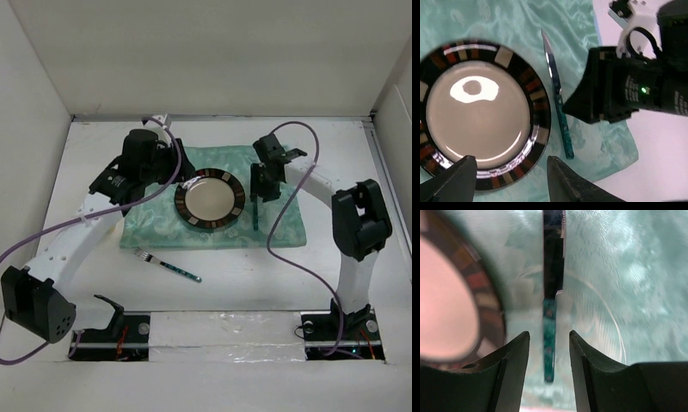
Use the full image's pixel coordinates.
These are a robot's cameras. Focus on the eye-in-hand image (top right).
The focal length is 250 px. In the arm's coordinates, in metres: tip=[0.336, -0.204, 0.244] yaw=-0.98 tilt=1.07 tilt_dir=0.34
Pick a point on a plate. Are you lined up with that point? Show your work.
Plate: pixel (477, 113)
Spot straight below the gripper: (449, 164)
Error right in the picture: about 0.037 m
Error up in the picture: about 0.075 m
Picture right, in the arm's axes = (cos(yaw), sin(yaw)) = (cos(-0.98), sin(-0.98)) = (0.557, -0.830)
Picture up, in the arm's axes = (-sin(yaw), cos(yaw)) = (0.830, 0.557)
Move = error right * picture right + error up * picture up = 0.037 * (0.557, -0.830) + 0.075 * (0.830, 0.557) = (0.083, 0.011) m
New position = tip + move = (0.336, -0.204) + (0.083, 0.011) = (0.419, -0.193) m
Length of the move = sqrt(0.083^2 + 0.011^2) = 0.084 m
Lined up (within 0.02 m)? 0.084 >= 0.02, so no
